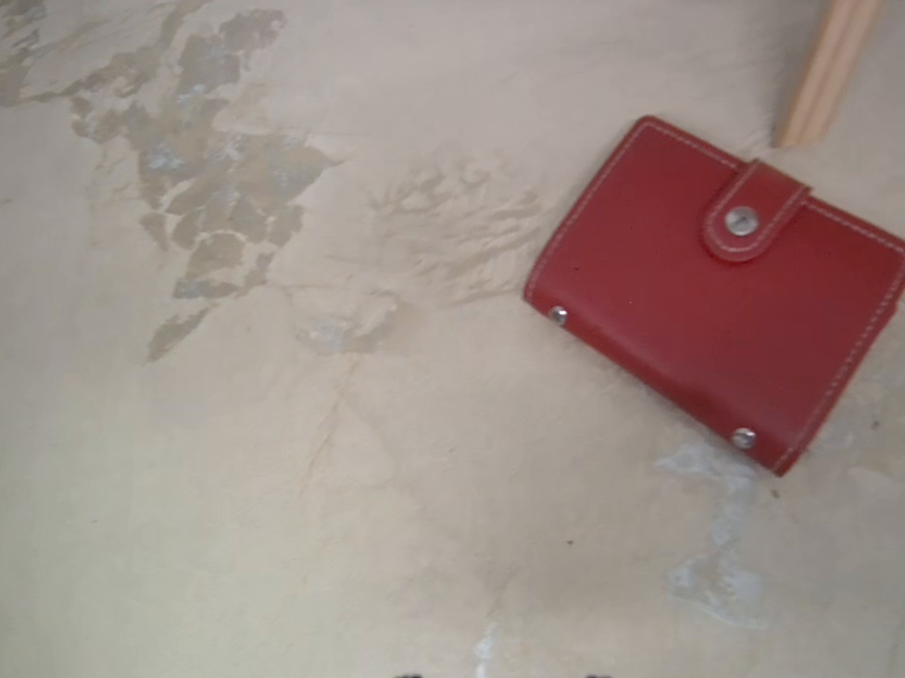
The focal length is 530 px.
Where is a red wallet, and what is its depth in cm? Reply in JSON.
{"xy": [726, 284], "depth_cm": 17.6}
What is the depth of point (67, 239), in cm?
27.1
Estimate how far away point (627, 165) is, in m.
0.192
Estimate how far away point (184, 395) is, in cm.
23.6
